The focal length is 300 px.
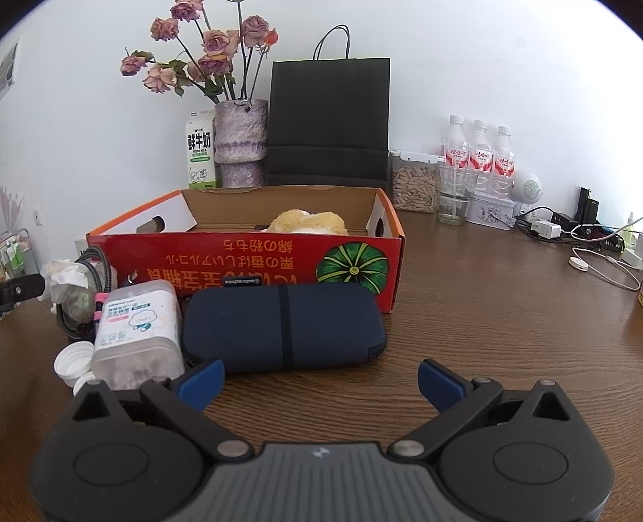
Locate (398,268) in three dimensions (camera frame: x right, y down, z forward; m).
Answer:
(0.062, -0.018, 0.239)

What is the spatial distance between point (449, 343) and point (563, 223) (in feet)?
2.080

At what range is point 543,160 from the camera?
550 mm

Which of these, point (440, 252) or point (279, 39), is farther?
point (279, 39)

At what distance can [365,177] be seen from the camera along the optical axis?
1.890 ft

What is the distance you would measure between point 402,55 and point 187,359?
2.400ft

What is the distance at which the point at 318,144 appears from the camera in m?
0.564

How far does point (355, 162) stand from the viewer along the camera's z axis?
0.565 m

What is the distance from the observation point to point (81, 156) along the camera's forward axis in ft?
2.549

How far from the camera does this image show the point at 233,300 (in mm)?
205

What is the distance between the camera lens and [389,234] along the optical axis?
0.896ft

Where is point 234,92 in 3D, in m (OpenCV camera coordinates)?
(-0.194, -0.441, 0.538)

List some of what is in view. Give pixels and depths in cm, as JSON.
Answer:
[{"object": "tabletop", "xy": [462, 329], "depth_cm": 24.3}, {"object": "blue pouch", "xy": [281, 324], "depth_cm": 19.2}, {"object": "red box", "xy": [249, 260], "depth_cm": 24.6}, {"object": "yellow plush toy", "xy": [308, 222], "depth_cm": 30.9}]

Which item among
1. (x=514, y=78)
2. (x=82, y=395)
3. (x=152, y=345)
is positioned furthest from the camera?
(x=514, y=78)

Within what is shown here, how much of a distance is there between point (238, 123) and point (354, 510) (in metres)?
0.678

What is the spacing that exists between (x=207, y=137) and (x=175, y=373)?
0.632 metres

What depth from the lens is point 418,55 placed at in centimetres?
50.7

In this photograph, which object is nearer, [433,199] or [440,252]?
[440,252]
